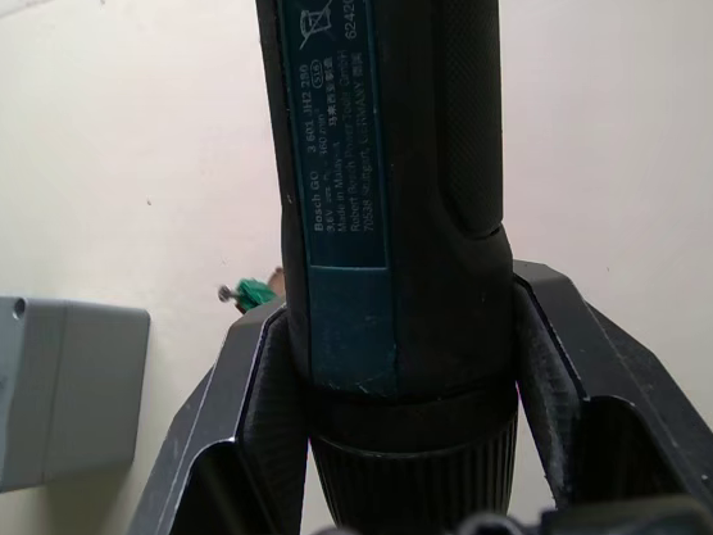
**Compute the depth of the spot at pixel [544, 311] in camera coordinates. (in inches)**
About 3 in

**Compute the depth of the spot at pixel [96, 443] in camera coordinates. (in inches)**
About 8 in

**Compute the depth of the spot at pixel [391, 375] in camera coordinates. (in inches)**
About 3 in

